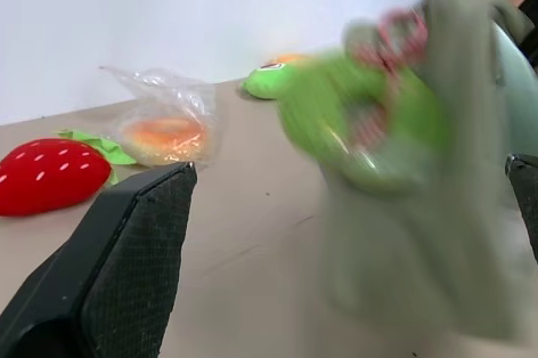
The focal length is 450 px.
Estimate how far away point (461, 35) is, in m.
0.182
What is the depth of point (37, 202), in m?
0.402
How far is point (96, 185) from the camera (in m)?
0.433
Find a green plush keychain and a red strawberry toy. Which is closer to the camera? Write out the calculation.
Green plush keychain: at (359, 112), depth ≈ 19.2 cm
Red strawberry toy: at (43, 177), depth ≈ 40.2 cm
Compare the depths: 19.2 < 40.2
Closer to the camera: green plush keychain
